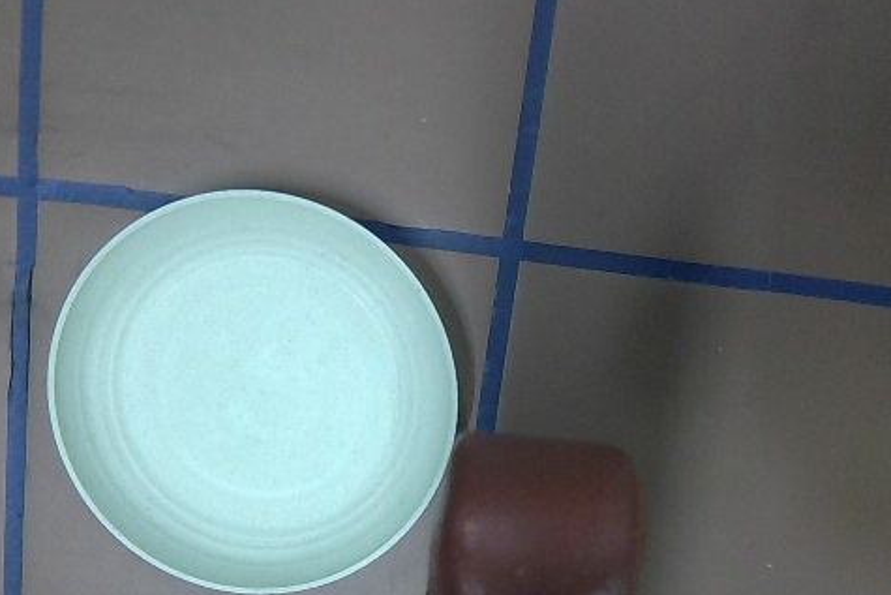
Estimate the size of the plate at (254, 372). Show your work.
Real size ~ 20.1 cm
Edges: (47, 391), (456, 391)
Apparent size = 456 - 47 = 409 px
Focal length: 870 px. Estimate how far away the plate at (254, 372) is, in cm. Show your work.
Distance = focal length * real size / apparent size = 870 * 20.1 / 409 = 42.8 cm
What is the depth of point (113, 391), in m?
0.445
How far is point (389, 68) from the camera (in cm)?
42.1
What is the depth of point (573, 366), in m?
0.447
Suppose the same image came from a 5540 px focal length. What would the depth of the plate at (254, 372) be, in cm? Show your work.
Distance = focal length * real size / apparent size = 5540 * 20.1 / 409 = 272.3 cm
